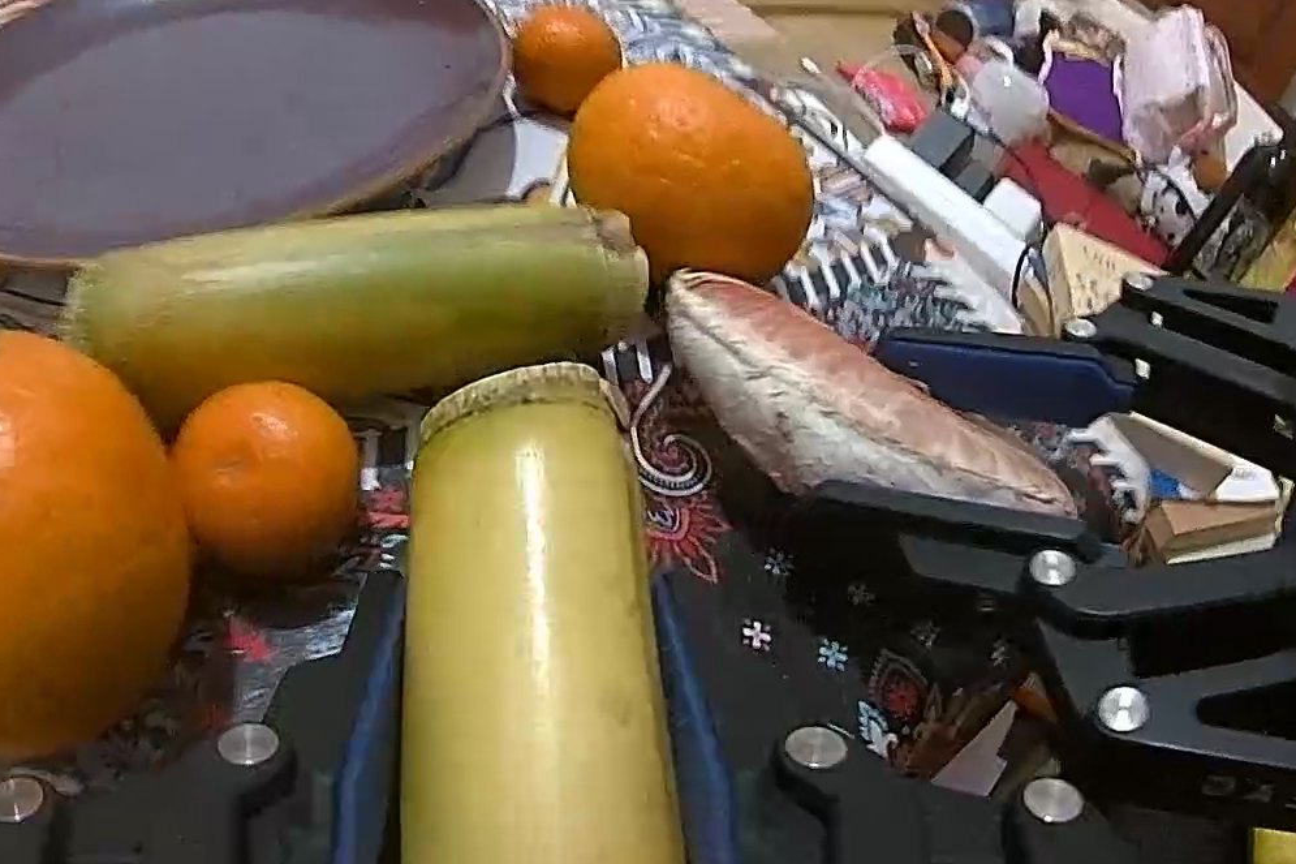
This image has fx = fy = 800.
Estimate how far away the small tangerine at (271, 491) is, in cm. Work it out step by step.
True span ~ 3.4 cm
Edge pixels: (250, 383), (290, 581)
Apparent span = sqrt((290 - 250)**2 + (581 - 383)**2) = 202 px
Distance from the camera = focal length * true span / apparent span = 800 * 3.4 / 202 = 13.5 cm
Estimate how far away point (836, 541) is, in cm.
13.3
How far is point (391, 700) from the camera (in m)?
0.093
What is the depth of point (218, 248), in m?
0.138
